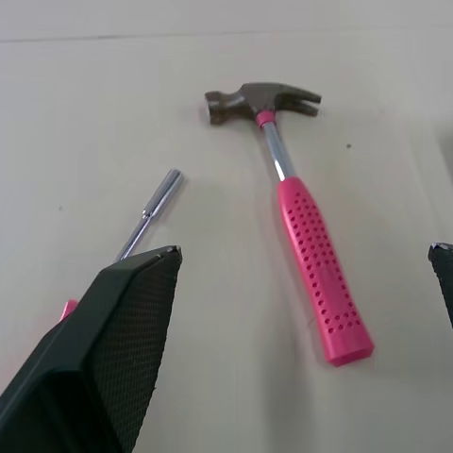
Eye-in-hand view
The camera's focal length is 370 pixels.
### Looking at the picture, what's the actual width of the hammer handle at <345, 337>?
21 millimeters

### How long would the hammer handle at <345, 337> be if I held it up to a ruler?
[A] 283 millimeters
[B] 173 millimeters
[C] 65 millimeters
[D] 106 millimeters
[D] 106 millimeters

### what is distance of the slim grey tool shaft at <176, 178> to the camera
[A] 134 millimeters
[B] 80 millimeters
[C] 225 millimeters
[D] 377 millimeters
[C] 225 millimeters

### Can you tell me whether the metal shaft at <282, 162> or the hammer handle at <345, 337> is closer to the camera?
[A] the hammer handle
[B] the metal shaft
[A] the hammer handle

